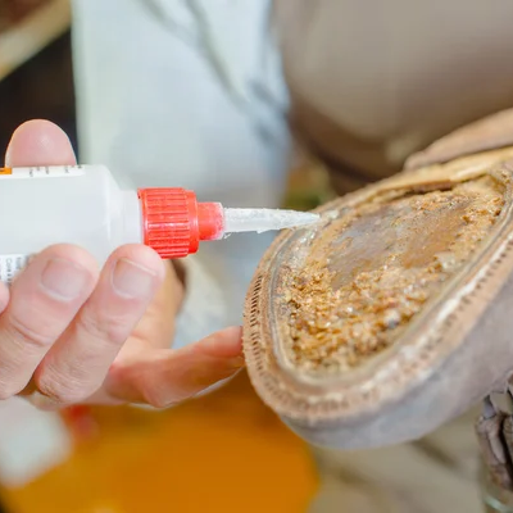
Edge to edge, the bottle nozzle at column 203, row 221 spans 2 cm.
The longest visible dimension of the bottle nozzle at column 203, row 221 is 7 cm.
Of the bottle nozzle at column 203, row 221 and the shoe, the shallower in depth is the shoe.
